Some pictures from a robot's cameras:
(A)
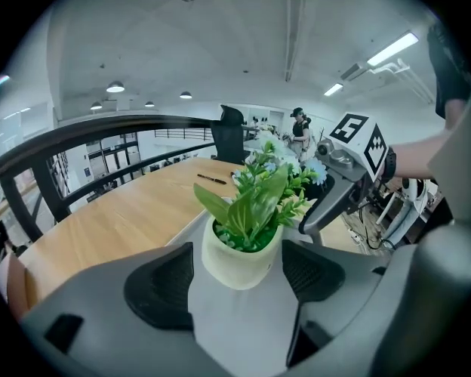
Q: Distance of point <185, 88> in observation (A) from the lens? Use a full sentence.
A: The depth of point <185, 88> in observation (A) is 4.5 meters.
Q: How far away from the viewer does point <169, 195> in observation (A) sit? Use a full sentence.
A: Point <169, 195> in observation (A) has a depth from the camera of 0.3 meters.
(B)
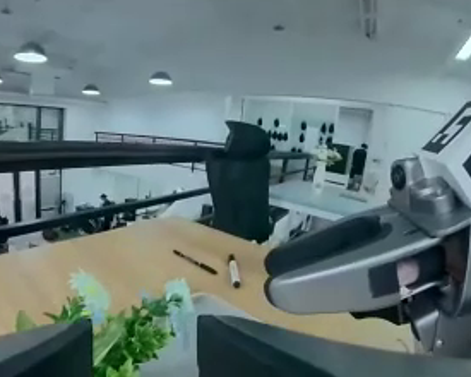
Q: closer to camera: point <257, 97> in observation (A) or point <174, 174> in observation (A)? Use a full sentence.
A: Of point <257, 97> in observation (A) and point <174, 174> in observation (A), the shallower in depth is point <174, 174> in observation (A).
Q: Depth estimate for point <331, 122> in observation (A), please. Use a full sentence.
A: Seen from the camera, point <331, 122> in observation (A) lies at a depth of 3.7 meters.
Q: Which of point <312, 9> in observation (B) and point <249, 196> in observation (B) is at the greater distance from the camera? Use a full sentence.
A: Of point <312, 9> in observation (B) and point <249, 196> in observation (B), the camera is farther from point <312, 9> in observation (B).
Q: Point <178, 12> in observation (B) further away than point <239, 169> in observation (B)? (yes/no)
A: yes
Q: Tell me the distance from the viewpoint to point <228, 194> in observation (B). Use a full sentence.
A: Point <228, 194> in observation (B) is at a depth of 1.2 meters.
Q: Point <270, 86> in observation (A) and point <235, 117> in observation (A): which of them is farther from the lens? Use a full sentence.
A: Ranking point <270, 86> in observation (A) and point <235, 117> in observation (A) by depth, the farther comes out as point <270, 86> in observation (A).
